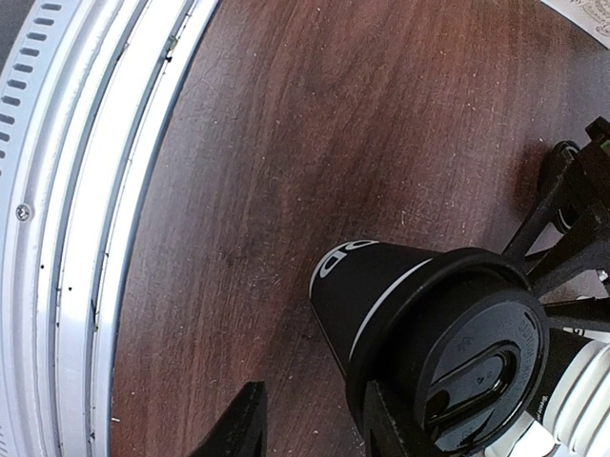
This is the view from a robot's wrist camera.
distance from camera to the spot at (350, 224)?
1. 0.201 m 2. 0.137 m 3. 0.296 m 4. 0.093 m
1.
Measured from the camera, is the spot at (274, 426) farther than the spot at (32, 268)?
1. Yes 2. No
1.
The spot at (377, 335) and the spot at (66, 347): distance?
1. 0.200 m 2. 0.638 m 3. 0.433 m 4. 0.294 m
1.
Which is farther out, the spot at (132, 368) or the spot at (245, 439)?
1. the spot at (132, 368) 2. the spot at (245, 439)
1.
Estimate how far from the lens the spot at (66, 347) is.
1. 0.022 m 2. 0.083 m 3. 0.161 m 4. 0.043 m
3.
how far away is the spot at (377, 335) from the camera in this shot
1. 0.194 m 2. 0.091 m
2.
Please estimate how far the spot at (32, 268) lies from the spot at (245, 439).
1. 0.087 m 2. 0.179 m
2.
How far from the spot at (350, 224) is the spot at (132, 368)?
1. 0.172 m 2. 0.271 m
1.
